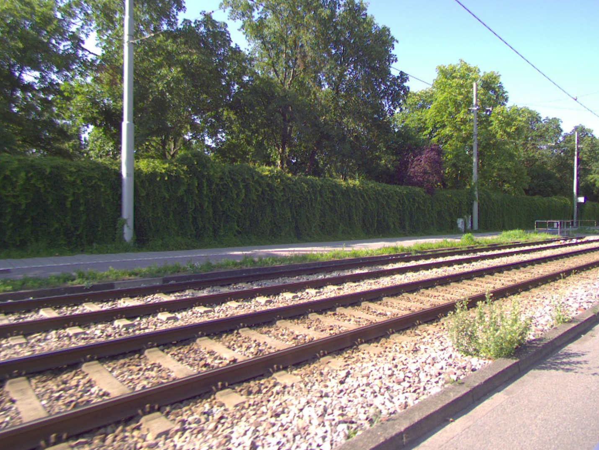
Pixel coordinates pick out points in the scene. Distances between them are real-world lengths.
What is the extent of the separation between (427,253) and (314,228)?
5.86 m

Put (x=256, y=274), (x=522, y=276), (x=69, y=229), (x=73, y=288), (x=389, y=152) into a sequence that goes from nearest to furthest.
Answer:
(x=73, y=288), (x=256, y=274), (x=522, y=276), (x=69, y=229), (x=389, y=152)

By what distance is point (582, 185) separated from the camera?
55662 millimetres

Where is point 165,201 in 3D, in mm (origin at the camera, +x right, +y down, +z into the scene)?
(-4628, -795, 14311)

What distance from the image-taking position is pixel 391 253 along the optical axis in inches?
576

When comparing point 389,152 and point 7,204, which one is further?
point 389,152

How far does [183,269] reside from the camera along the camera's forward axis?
9.81 metres

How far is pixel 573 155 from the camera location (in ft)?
160

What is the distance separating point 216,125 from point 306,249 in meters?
14.3

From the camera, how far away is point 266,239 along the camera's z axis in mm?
17060

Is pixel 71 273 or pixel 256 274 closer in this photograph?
pixel 71 273

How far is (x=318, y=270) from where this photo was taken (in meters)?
11.0

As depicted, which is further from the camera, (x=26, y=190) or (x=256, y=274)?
(x=26, y=190)

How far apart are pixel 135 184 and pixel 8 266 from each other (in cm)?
467

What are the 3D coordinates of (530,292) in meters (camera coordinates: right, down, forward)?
(4.57, 1.28, 8.31)

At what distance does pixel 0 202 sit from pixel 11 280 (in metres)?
4.84

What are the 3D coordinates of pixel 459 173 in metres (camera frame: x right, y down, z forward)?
(15.05, -4.62, 39.16)

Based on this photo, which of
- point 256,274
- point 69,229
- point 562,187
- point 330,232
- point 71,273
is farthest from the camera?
point 562,187

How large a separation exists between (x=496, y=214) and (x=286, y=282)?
28.6 meters

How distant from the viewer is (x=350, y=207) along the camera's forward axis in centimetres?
2102

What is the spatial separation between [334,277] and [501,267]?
5331mm

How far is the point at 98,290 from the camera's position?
801cm

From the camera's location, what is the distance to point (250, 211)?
16.7 meters
